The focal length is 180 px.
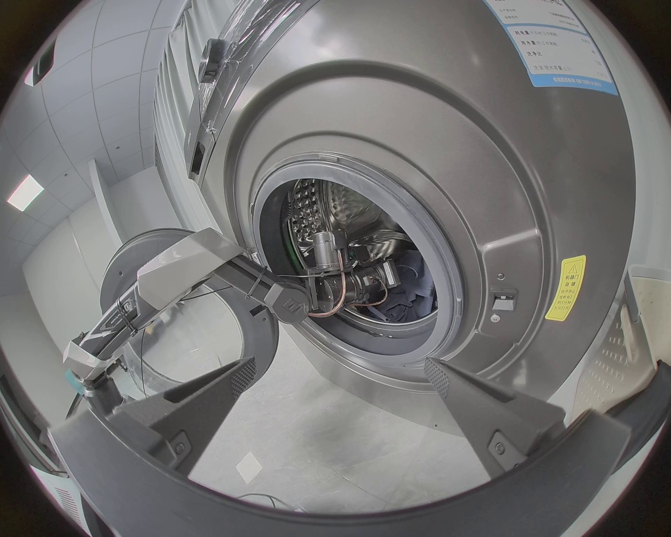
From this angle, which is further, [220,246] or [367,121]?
[220,246]

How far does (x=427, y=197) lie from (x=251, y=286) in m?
0.226

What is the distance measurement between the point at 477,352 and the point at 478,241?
0.413ft

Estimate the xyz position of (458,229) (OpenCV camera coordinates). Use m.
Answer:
(0.085, -0.027, 0.110)

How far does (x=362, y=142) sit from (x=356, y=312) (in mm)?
327

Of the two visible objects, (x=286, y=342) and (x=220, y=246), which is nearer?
(x=220, y=246)

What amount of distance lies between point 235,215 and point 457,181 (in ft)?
1.113

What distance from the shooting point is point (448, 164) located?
0.296ft

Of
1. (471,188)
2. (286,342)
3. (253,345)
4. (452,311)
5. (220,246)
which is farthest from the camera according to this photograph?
(286,342)

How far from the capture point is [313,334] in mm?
404

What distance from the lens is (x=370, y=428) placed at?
407 millimetres

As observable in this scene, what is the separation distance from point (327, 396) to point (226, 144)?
0.717 metres

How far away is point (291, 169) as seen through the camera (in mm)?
160

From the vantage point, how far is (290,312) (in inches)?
9.54

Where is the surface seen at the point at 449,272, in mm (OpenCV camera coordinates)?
(87, 3, 126)

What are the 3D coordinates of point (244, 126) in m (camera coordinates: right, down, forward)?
(-0.104, -0.161, 0.160)

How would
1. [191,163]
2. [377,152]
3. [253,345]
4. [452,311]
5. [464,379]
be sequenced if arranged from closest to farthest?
[464,379] < [377,152] < [452,311] < [191,163] < [253,345]

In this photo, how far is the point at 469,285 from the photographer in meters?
0.124

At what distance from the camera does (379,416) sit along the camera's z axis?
0.430m

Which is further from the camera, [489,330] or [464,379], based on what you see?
[489,330]

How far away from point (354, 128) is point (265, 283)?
211mm

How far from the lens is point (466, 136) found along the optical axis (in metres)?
0.073

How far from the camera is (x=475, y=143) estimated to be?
7.2cm
